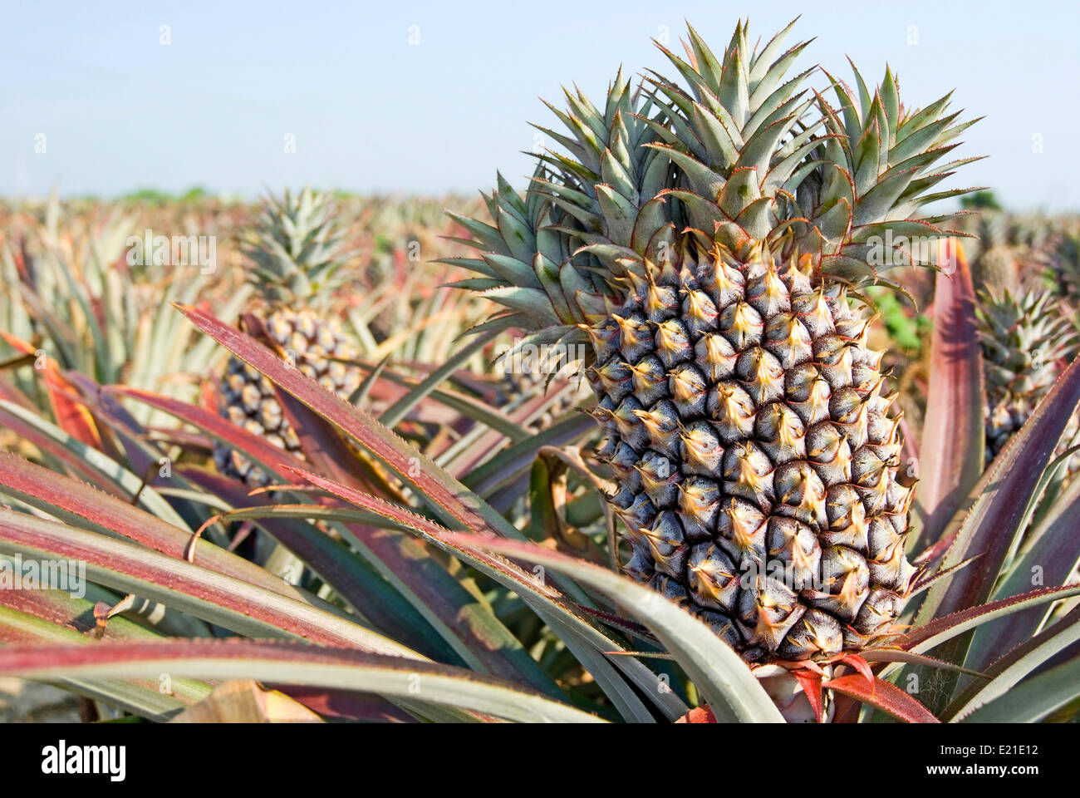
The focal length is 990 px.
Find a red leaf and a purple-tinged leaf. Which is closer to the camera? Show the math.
Red leaf: pixel (951, 399), depth ≈ 61.9 cm
Purple-tinged leaf: pixel (538, 601), depth ≈ 43.7 cm
Depths: 43.7 < 61.9
Closer: purple-tinged leaf
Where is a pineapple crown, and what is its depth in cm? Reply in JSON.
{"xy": [709, 185], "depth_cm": 44.0}
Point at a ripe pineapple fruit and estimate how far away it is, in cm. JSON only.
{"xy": [731, 331], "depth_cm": 42.3}
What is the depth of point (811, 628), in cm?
42.7
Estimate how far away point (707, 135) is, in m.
0.436
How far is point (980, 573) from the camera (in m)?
0.503
